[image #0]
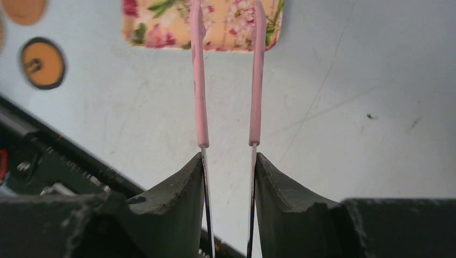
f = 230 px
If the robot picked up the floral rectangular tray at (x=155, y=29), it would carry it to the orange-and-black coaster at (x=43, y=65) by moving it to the left in the frame.
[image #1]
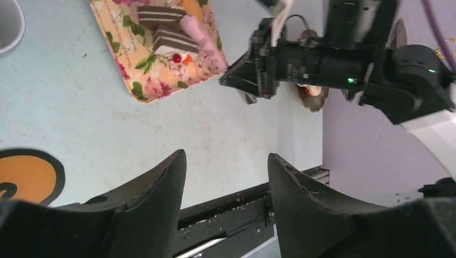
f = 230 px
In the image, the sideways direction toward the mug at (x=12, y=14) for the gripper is left.
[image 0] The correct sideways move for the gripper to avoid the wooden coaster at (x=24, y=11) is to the right.
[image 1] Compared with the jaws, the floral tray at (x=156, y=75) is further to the left in the image.
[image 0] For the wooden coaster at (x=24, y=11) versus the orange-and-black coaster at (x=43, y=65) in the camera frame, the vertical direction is up.
